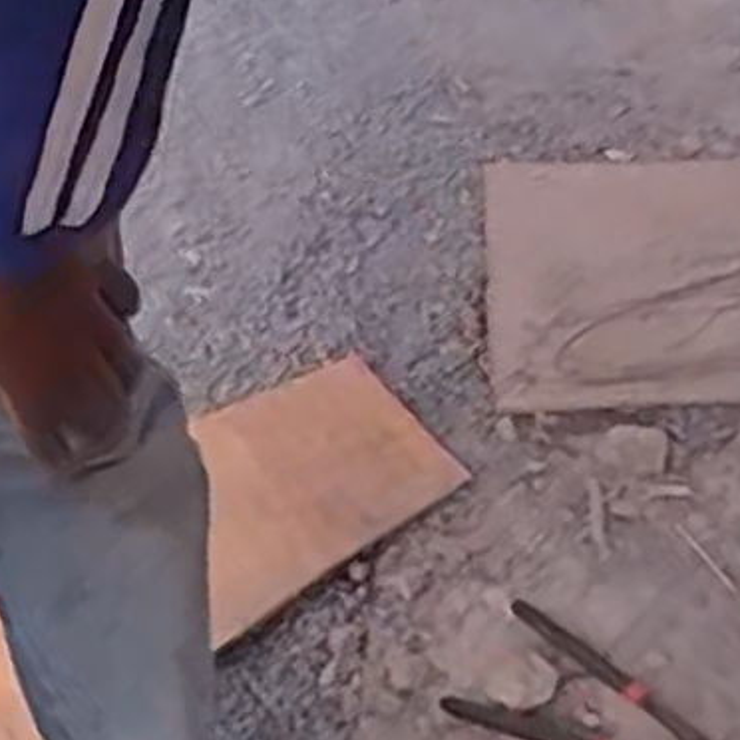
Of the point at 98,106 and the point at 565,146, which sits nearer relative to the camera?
the point at 98,106

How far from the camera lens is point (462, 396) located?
1226 millimetres

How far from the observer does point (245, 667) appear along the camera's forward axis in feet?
3.437

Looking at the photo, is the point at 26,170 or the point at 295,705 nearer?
the point at 26,170

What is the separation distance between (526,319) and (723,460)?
0.242 metres

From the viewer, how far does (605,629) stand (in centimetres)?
104.7

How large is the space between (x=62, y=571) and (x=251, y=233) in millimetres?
732

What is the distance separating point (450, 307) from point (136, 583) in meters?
0.646

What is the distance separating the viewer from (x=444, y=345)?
4.193 feet

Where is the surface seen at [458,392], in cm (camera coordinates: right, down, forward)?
(8.3, 2.1, 123.0)

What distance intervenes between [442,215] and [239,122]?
1.051 feet

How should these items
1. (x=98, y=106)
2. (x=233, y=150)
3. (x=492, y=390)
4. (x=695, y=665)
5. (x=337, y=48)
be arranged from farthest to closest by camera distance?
(x=337, y=48), (x=233, y=150), (x=492, y=390), (x=695, y=665), (x=98, y=106)

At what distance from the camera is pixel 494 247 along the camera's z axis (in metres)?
1.409

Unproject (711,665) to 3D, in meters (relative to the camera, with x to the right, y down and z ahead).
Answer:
(0.263, 0.228, 1.012)

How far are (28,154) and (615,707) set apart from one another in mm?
673

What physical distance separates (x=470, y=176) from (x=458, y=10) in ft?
1.304

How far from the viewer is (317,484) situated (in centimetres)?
116.2

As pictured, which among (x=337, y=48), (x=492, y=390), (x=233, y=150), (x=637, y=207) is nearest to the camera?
(x=492, y=390)

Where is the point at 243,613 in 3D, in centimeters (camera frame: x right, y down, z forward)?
(-10.2, 19.8, 108.7)

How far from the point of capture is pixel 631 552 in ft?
3.579

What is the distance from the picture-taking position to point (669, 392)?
119.7 cm

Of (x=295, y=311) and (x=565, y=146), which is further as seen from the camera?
(x=565, y=146)

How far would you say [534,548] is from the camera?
1100mm
